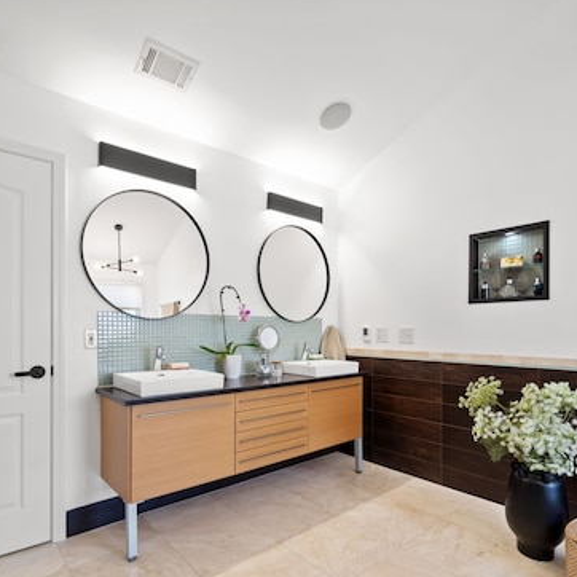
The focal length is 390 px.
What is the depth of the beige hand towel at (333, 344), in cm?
356.8
